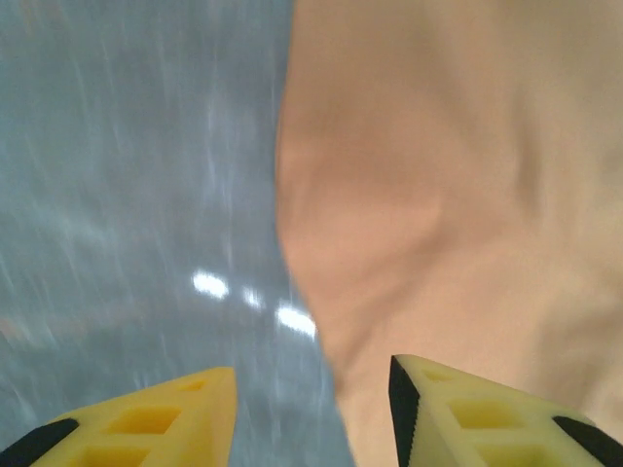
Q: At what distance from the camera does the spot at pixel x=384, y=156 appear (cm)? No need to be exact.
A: The depth is 15 cm.
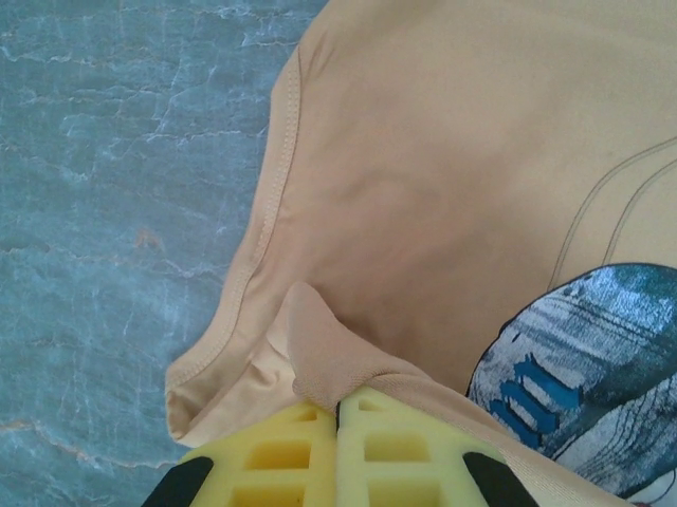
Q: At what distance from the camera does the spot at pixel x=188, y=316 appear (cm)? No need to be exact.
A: The depth is 23 cm.
